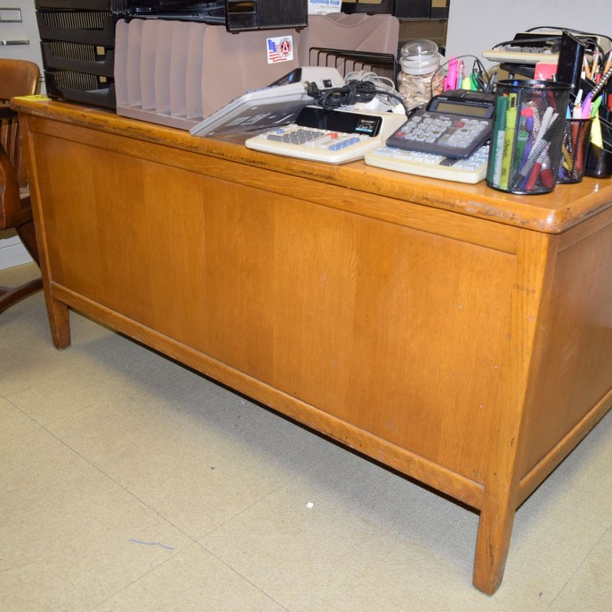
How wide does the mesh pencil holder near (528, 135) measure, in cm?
About 10.8 centimeters, judging by the image.

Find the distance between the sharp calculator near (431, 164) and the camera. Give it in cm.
165.8 centimeters from the camera.

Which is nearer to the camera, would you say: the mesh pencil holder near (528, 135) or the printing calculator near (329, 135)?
The closer one is the mesh pencil holder.

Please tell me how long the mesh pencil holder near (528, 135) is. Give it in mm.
Around 178 millimeters long.

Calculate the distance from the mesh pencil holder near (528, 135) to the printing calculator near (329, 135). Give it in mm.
approx 423 millimeters

